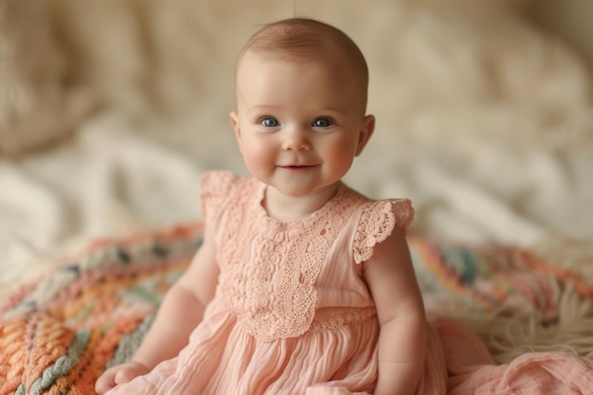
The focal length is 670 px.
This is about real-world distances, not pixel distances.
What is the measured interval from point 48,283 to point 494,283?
2.49 ft

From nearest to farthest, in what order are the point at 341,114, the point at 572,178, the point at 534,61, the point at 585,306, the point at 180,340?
the point at 341,114 < the point at 180,340 < the point at 585,306 < the point at 572,178 < the point at 534,61

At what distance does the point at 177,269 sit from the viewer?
1.23 metres

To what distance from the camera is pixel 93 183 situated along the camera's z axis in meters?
1.55

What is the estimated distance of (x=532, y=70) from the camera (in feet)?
6.19

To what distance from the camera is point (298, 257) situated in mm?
780

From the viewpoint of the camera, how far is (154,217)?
1.45 metres

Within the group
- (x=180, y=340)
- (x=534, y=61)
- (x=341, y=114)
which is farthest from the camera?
(x=534, y=61)

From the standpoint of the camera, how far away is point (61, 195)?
150 centimetres

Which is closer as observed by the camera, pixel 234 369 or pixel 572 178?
pixel 234 369

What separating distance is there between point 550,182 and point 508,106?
30 centimetres

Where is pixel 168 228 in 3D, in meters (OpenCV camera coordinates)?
(-0.26, 0.06, 1.34)

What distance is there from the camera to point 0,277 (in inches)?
45.9

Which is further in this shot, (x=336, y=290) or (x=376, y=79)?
(x=376, y=79)

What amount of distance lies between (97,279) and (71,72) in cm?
93

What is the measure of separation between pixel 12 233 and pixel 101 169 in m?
0.32

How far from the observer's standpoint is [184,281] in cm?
92

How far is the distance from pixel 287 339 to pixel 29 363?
33cm

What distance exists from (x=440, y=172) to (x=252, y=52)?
985 mm

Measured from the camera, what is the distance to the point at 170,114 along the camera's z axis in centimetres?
189

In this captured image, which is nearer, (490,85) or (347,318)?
(347,318)

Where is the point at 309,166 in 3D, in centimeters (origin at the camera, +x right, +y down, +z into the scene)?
(1, -3, 75)

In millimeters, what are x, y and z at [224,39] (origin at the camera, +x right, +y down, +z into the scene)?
(-214, -474, 2016)
